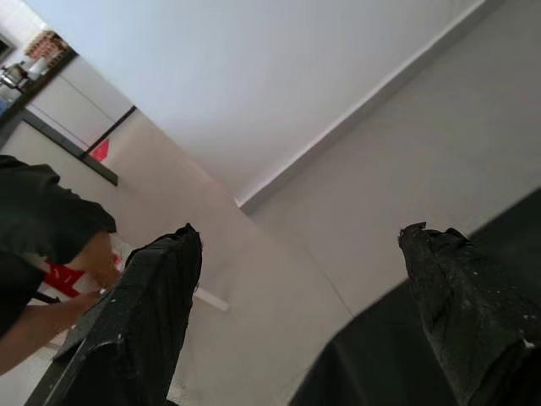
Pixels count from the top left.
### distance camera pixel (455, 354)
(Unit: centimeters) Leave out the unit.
7.5

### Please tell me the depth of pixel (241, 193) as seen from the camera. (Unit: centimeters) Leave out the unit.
132.9

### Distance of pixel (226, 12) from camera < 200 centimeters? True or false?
true

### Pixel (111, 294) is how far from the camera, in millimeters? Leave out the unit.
67

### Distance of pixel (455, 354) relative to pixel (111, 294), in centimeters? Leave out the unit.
7.3

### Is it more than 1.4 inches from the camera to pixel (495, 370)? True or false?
true

